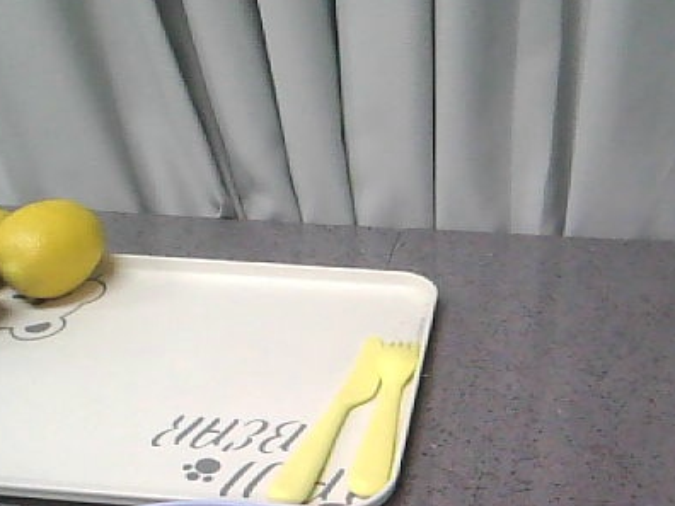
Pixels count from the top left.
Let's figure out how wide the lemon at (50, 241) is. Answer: I'd put it at 0.075 m.
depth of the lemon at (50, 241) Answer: Maybe 0.575 m.
